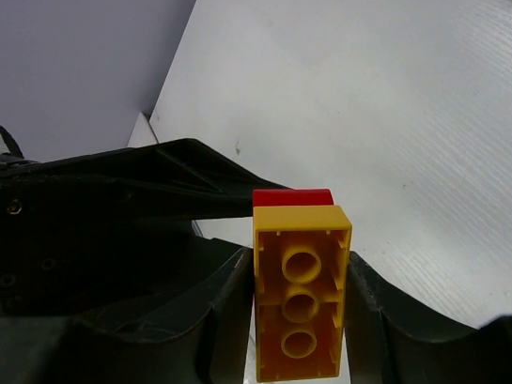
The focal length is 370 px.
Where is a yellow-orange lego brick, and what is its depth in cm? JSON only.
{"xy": [302, 240], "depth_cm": 12.3}
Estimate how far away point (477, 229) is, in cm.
26.6
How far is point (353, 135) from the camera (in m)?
0.353
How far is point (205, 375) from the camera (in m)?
0.070
